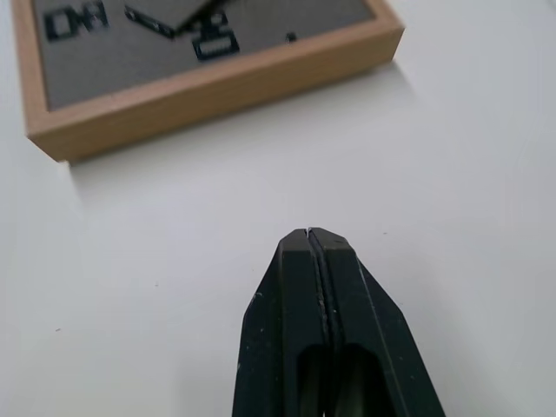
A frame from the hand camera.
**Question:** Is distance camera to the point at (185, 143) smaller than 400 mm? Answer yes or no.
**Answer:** yes

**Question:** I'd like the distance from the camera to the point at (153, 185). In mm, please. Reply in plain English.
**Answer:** The depth is 147 mm.

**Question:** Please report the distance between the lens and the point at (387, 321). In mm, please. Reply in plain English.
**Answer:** Estimated at 63 mm.

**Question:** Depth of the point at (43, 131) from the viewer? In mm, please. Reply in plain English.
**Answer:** Roughly 130 mm.

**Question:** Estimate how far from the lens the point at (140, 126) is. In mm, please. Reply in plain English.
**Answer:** Depth: 146 mm.

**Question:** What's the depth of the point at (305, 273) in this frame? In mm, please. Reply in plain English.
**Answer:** 69 mm or so.

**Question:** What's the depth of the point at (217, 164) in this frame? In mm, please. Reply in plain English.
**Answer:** I'd estimate 150 mm.

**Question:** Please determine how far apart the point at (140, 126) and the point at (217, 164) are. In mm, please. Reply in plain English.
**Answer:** It's about 37 mm.

